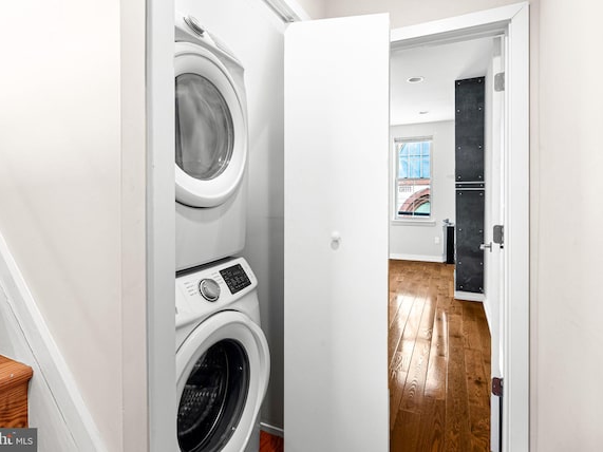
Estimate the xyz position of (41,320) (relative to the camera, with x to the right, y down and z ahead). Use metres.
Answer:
(-0.58, 0.21, 0.81)

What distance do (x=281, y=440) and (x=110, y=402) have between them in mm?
1372

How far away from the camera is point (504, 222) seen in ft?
5.33

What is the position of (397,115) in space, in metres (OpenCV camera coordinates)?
(1.62, -1.86, 6.10)

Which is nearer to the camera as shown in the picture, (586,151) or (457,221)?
(586,151)

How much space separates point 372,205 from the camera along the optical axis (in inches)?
58.2

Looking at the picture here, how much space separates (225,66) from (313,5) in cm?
84

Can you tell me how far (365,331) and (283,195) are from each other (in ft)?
2.46

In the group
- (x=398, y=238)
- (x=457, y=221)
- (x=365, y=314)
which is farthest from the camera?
(x=398, y=238)

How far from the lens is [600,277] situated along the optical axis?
0.80 metres

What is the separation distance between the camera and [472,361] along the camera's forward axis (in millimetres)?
2652

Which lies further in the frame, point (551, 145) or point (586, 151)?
point (551, 145)

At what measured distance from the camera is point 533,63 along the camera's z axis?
1483mm

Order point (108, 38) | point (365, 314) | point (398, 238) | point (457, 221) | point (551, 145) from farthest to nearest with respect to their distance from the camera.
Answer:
point (398, 238), point (457, 221), point (365, 314), point (551, 145), point (108, 38)

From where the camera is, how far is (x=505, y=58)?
63.3 inches

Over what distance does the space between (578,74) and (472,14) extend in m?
0.83

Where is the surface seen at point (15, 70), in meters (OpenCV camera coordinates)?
(-0.69, -0.37, 0.87)

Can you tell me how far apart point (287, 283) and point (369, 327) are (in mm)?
401

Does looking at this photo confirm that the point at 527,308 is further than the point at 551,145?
Yes

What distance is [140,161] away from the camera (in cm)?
71

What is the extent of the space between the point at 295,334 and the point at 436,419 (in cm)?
100

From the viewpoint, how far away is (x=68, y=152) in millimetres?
755

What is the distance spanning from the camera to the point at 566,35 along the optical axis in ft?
3.50
